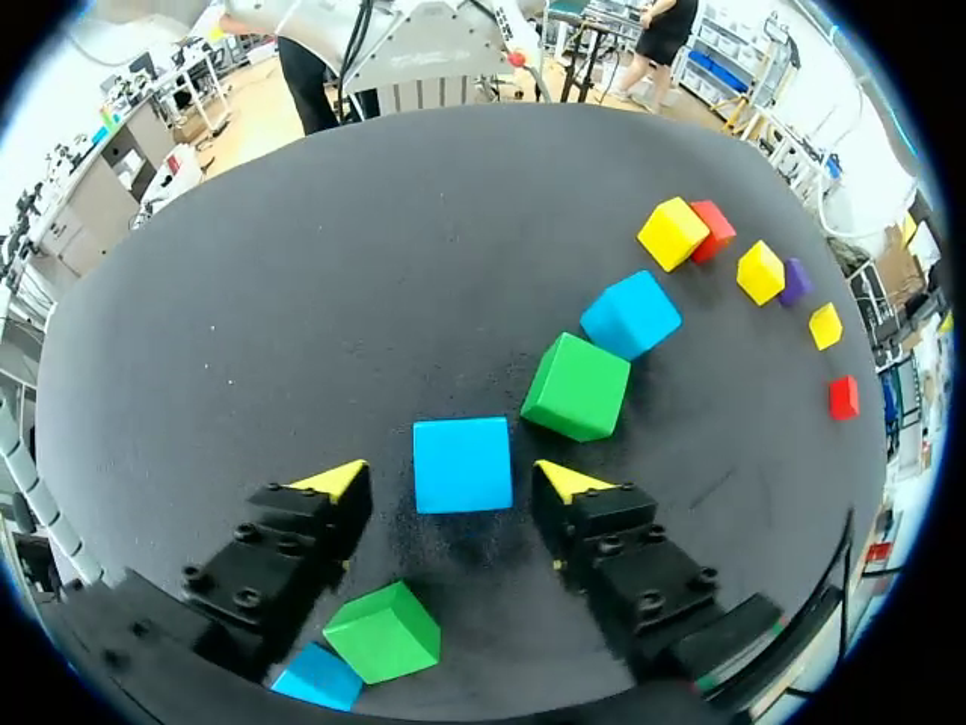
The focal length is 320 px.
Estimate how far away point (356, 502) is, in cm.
8.8
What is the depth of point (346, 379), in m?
0.134
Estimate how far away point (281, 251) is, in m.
0.157
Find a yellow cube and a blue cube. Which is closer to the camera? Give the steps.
Yellow cube: pixel (675, 230), depth: about 14.0 cm
Blue cube: pixel (461, 456), depth: about 9.5 cm
Comparison: 9.5 < 14.0
Closer: blue cube
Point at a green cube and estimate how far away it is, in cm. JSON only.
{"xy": [575, 396], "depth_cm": 10.4}
